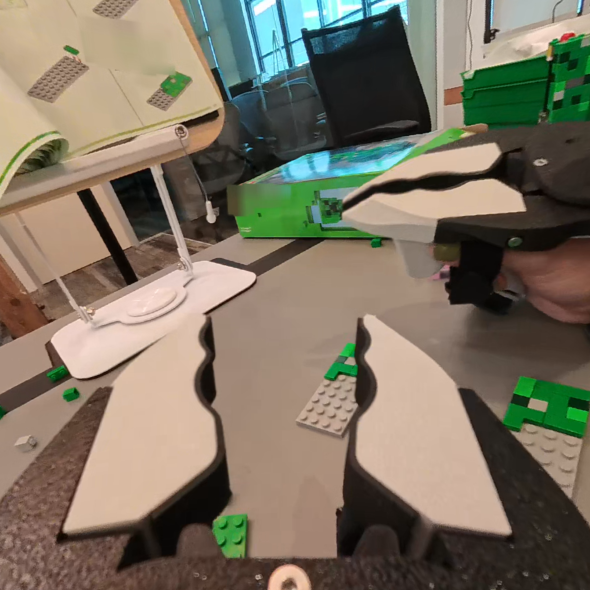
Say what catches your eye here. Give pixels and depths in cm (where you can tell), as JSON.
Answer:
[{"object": "plate", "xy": [326, 407], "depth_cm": 22.1}, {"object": "green set box", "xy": [297, 204]}, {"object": "open instruction booklet", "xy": [14, 58], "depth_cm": 31.6}, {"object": "white stand", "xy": [155, 308], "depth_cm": 40.3}]

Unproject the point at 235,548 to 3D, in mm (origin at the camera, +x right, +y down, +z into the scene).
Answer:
(-28, 120, 150)

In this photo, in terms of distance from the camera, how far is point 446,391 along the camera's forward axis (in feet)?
0.29

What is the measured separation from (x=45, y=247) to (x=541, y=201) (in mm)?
3887

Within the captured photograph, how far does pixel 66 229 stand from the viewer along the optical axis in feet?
10.89

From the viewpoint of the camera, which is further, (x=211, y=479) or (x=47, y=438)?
(x=47, y=438)

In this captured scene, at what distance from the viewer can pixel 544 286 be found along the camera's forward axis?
0.722ft

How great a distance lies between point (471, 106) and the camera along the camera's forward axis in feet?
2.17

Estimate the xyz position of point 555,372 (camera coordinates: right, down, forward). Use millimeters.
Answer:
(154, 48, 209)

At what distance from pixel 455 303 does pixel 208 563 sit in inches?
8.82

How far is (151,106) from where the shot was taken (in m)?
0.38

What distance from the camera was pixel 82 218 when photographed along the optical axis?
3.39m

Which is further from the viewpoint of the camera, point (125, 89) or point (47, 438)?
point (125, 89)

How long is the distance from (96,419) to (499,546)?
0.08m

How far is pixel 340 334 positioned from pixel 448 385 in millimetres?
203

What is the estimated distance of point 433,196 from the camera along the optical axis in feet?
0.67

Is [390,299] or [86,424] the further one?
[390,299]

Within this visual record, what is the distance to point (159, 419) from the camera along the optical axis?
77 millimetres
